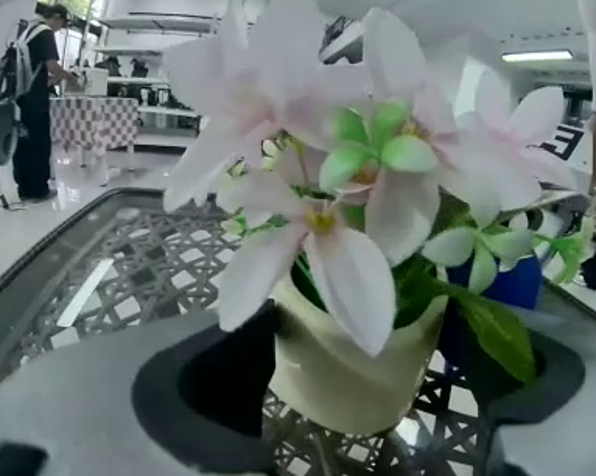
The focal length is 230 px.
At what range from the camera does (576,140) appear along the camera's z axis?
11.5 centimetres

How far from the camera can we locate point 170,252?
272 mm

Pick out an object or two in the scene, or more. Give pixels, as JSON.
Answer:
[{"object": "cream flower pot", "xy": [347, 366]}]

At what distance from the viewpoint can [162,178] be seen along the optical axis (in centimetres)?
246.4

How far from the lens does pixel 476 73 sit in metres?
2.625

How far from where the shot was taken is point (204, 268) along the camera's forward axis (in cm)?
25.9

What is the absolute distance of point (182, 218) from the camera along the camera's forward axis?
1.093 feet
